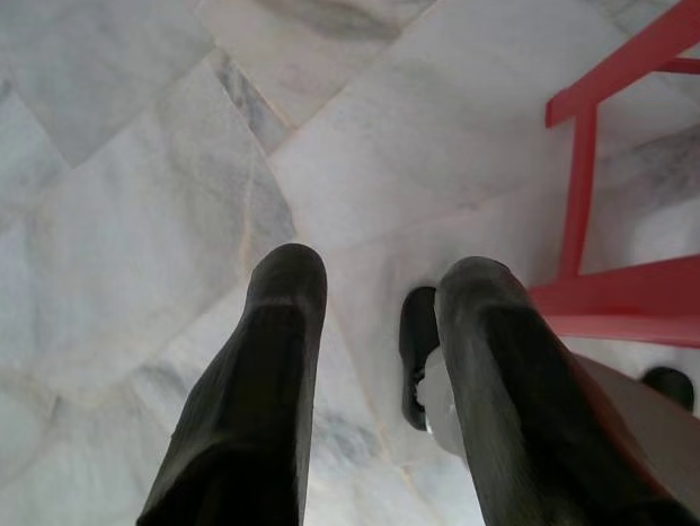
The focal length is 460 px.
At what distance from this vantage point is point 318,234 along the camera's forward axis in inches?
26.66

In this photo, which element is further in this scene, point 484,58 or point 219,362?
point 484,58

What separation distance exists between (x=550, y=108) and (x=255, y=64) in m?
0.44

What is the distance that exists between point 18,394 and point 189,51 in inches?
24.25

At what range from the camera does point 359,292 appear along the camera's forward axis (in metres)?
0.67

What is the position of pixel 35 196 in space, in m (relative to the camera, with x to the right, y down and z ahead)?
(-0.518, -0.109, 0.745)

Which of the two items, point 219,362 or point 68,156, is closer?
point 219,362

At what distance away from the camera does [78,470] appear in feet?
2.36

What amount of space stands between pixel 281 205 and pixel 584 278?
418 millimetres

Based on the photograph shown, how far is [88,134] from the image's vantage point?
0.74m

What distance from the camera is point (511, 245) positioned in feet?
2.12

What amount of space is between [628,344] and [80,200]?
0.85m

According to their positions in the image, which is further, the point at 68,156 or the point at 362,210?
the point at 68,156

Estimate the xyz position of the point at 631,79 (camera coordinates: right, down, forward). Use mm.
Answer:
(279, -181, 448)

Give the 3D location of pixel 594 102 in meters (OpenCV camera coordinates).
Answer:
(0.279, -0.184, 0.519)

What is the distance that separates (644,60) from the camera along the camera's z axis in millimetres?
428

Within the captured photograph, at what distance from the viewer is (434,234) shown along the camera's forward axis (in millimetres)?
658

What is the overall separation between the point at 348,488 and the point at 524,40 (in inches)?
27.34

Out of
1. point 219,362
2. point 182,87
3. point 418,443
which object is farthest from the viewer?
point 182,87

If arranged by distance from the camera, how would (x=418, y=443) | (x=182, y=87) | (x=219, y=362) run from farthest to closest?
(x=182, y=87), (x=418, y=443), (x=219, y=362)

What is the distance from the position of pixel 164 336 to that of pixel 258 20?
0.51 m

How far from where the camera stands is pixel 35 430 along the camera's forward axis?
73.0 cm

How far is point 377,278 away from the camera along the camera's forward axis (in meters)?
0.66
